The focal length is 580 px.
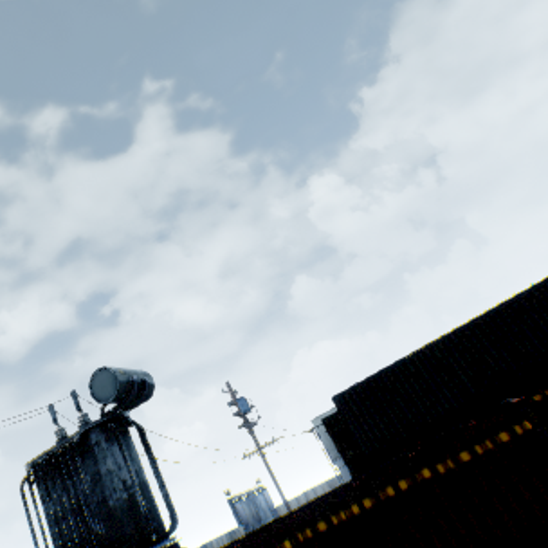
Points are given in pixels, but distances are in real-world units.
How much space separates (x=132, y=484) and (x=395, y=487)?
584cm

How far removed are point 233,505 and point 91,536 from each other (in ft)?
189

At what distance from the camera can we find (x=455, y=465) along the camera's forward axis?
14.2m

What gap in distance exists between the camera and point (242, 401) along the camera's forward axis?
33.2 m

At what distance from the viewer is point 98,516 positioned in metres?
12.5

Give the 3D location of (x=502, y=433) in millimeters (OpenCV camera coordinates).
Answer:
(4551, 3213, 14071)

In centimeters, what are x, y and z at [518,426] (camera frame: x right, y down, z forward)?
(486, 304, 1403)

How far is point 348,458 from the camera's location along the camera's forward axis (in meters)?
33.8

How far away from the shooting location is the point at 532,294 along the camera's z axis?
26.0m

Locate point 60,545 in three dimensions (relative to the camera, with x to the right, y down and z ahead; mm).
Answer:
(-4882, 5995, 13225)

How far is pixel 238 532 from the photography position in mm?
64753

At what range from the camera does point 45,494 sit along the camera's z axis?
13540 mm

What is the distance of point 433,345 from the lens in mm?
26689

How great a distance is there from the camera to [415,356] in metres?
26.8
